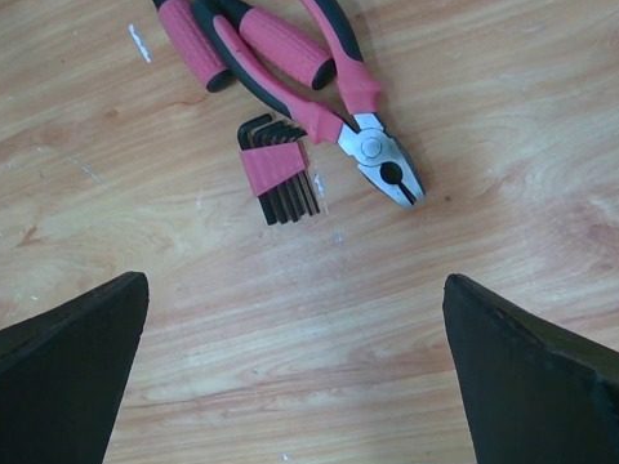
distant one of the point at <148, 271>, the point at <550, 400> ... the point at <148, 271>
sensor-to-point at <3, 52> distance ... 33.5 centimeters
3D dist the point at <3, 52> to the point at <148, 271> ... 17.9 centimeters
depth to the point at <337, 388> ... 30.3 centimeters
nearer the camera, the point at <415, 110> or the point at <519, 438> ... the point at <519, 438>
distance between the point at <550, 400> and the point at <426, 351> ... 20.4 centimeters
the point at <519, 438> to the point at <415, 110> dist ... 19.9 centimeters
